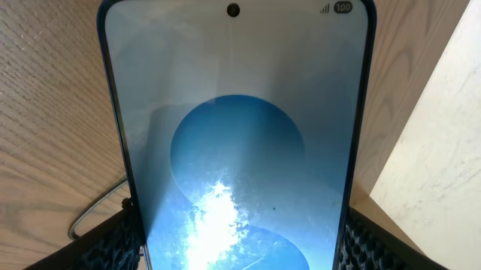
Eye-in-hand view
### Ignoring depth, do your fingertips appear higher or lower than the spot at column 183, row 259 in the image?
higher

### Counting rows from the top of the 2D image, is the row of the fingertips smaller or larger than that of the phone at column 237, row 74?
larger

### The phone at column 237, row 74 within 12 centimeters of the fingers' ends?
yes

